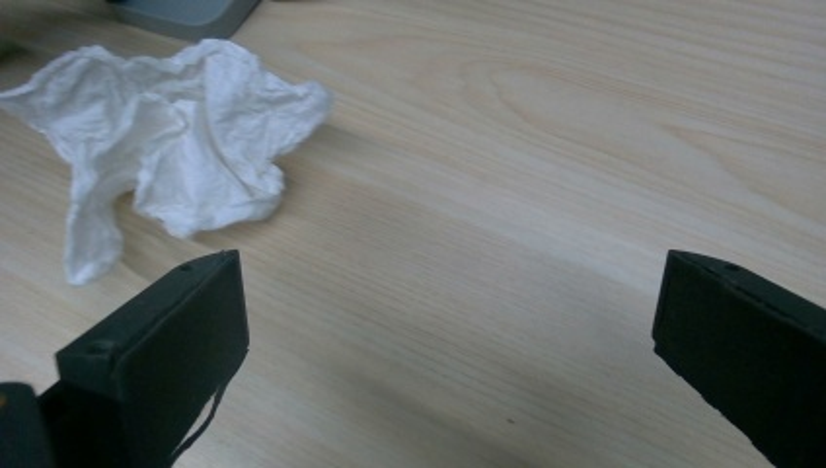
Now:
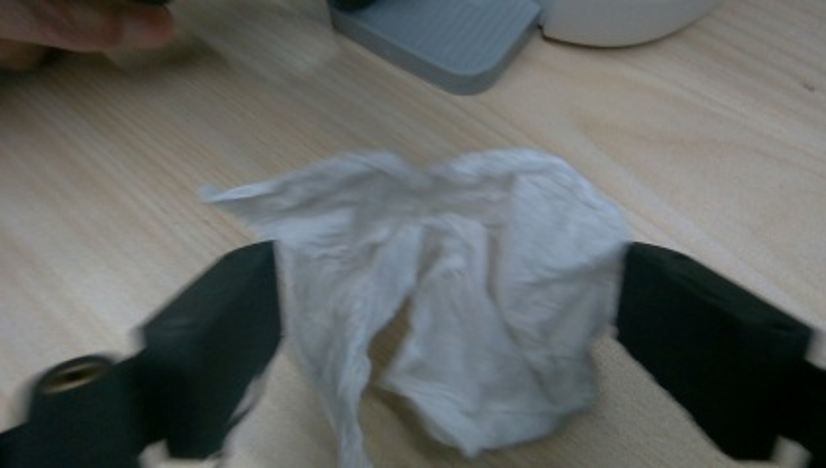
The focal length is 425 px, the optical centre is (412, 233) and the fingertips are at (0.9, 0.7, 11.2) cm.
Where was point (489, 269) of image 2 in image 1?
[206, 128]
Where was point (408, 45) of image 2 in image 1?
[158, 14]
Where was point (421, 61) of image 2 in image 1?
[172, 23]
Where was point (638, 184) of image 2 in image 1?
[333, 72]
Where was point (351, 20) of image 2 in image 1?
[120, 7]
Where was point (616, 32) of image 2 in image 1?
out of view
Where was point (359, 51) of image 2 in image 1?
[138, 32]
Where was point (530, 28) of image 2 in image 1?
out of view
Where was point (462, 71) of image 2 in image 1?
[197, 23]
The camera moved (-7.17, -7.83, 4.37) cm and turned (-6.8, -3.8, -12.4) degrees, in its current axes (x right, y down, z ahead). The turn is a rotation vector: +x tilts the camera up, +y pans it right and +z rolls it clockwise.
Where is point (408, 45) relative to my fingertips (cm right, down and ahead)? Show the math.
Match in image 1: (158, 14)
Lens distortion: small
With the camera's turn undone = (158, 14) rotated by (6.8, 3.8, 12.4) degrees = (236, -95)
Parallax in x = 236 - 408 = -172 px
Pixels from centre = 236 - 412 = -176 px
Depth = (focal length * move right - pixels from centre * move ahead) / parallax = (425 * (-7.17) - (-176) * 4.37) / (-172) = (-3047.25 - (-769.12)) / (-172) = -2278.13 / (-172) = 13.2 cm
Right of the camera = (x - centre x) * depth / focal length = (408 - 412) * 13.2 / 425 = -0.1 cm
Down from the camera = (y - centre y) * depth / focal length = (45 - 233) * 13.2 / 425 = -5.8 cm
From the fingertips = (right, down, depth) - fingertips = (-0.1, -5.8, 13.2) - (0.9, 0.7, 11.2) = (-1.0, -6.5, 2.0) cm
Is that point where the fingertips would close? no
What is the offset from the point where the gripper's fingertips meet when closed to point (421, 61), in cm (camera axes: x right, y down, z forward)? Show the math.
Match in image 1: (172, 23)
Lens distortion: small
With the camera's turn undone = (172, 23) rotated by (6.8, 3.8, 12.4) degrees = (249, -83)
Parallax in x = 249 - 421 = -172 px
Pixels from centre = 249 - 412 = -163 px
Depth = (focal length * move right - pixels from centre * move ahead) / parallax = (425 * (-7.17) - (-163) * 4.37) / (-172) = (-3047.25 - (-712.31)) / (-172) = -2334.94 / (-172) = 13.6 cm
Right of the camera = (x - centre x) * depth / focal length = (421 - 412) * 13.6 / 425 = 0.3 cm
Down from the camera = (y - centre y) * depth / focal length = (61 - 233) * 13.6 / 425 = -5.5 cm
From the fingertips = (right, down, depth) - fingertips = (0.3, -5.5, 13.6) - (0.9, 0.7, 11.2) = (-0.6, -6.2, 2.4) cm
Is that point where the fingertips would close? no
